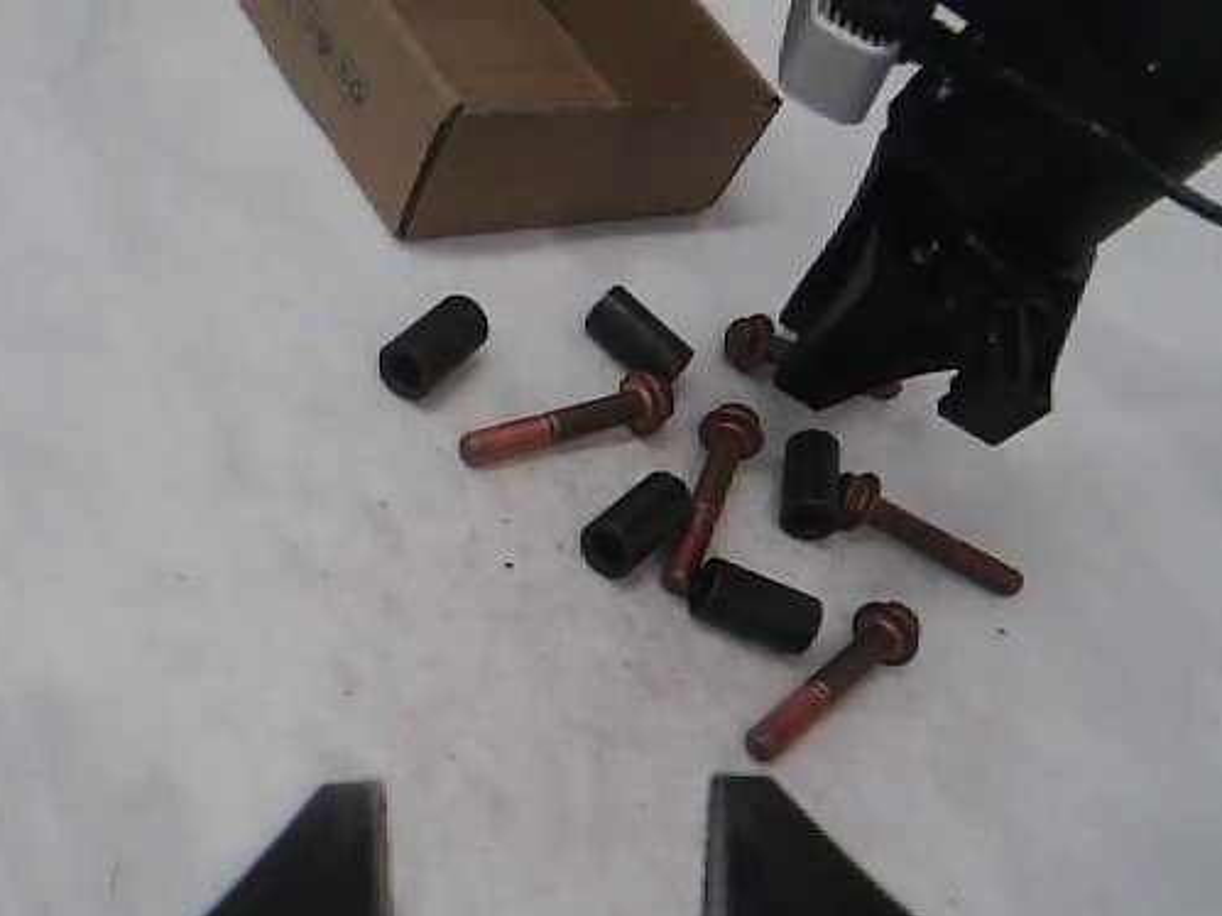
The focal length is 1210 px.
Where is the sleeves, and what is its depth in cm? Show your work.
Pixel: (633, 520)
Edges: (616, 500), (658, 551)
Apparent size = √((658 - 616)² + (551 - 500)²) = 66 px
Real size ≈ 1.8 cm
Distance from the camera = focal length × real size / apparent size = 1210 × 1.8 / 66 = 33.0 cm
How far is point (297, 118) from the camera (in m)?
0.390
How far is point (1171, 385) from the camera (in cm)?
52.6
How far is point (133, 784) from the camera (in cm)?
24.1
